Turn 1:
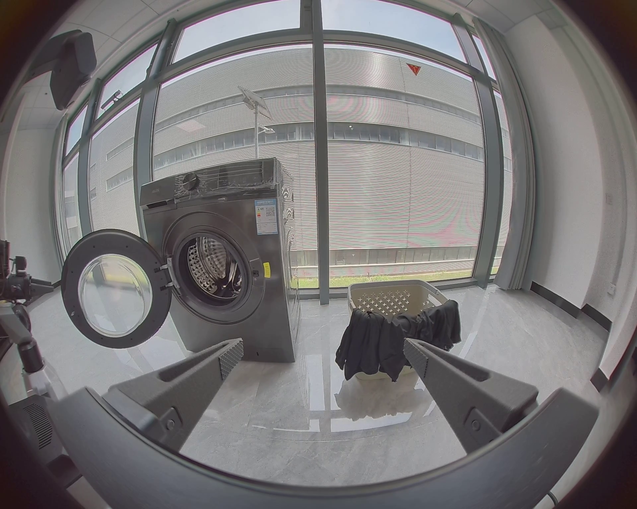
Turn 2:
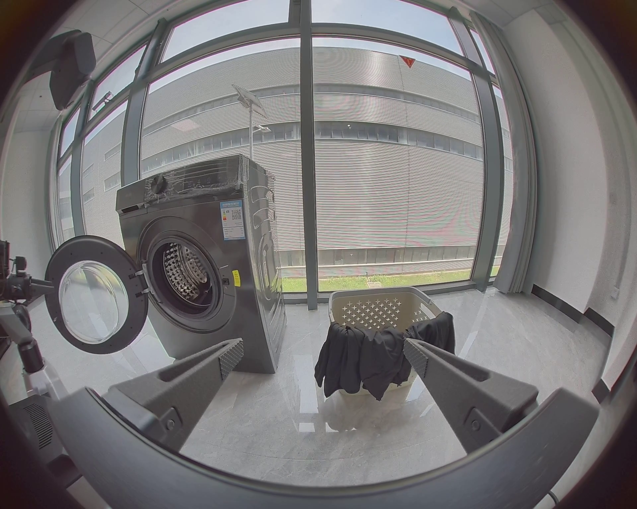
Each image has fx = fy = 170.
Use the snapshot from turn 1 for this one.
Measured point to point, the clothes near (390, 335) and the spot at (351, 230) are 83cm apart.
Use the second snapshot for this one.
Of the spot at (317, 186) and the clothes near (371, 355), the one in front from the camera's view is the clothes near (371, 355).
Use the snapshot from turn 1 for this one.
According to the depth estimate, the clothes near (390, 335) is 48cm from the camera.
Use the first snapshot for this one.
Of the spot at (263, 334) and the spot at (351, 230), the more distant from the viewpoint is the spot at (351, 230).
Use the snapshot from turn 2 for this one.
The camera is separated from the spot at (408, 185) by 104cm.
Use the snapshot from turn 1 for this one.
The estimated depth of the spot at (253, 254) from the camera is 55cm.
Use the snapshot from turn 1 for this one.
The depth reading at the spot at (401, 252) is 126cm.
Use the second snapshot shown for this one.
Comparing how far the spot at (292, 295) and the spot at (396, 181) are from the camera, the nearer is the spot at (396, 181).
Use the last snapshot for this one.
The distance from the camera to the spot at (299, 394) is 56cm.
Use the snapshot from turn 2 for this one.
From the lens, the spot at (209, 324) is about 55cm away.
